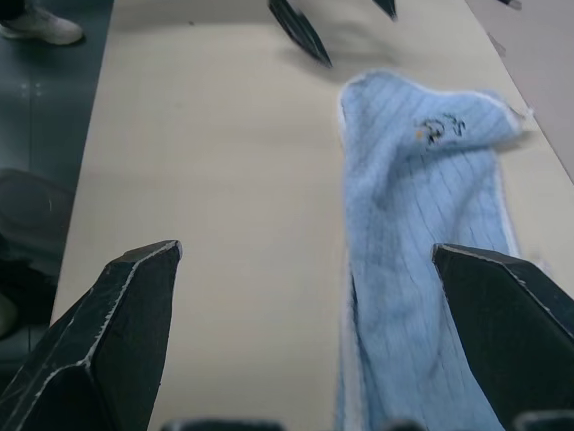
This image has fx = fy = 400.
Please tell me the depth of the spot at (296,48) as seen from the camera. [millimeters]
It's about 351 millimeters away.
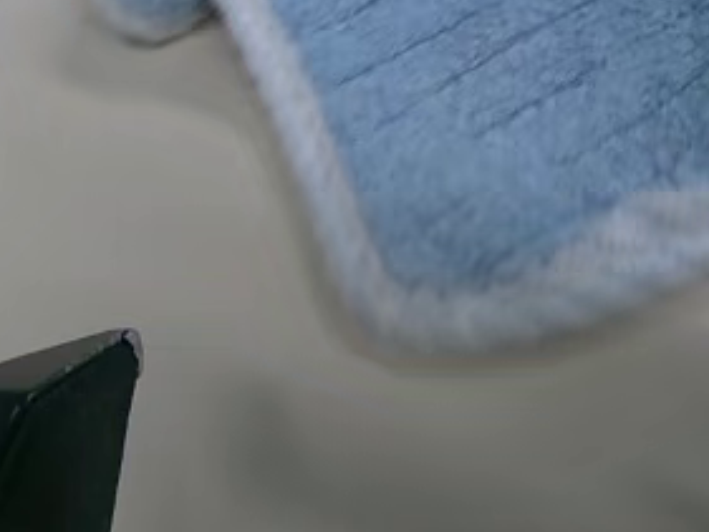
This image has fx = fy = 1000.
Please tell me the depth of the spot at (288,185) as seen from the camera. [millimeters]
It's about 164 millimeters away.
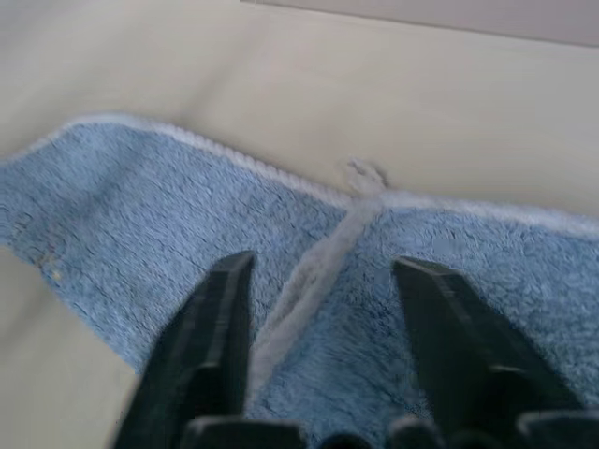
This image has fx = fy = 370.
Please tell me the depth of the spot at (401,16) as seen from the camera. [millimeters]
It's about 223 millimeters away.
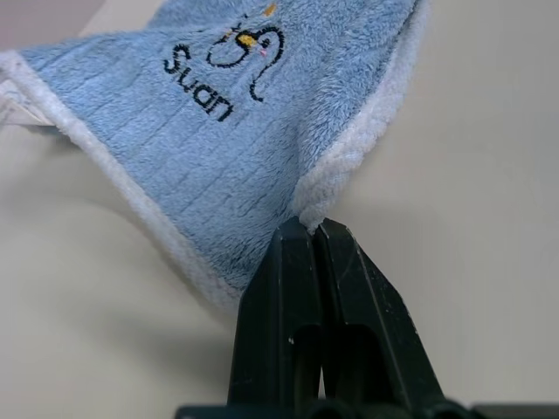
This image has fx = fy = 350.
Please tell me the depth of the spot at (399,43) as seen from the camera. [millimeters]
It's about 104 millimeters away.
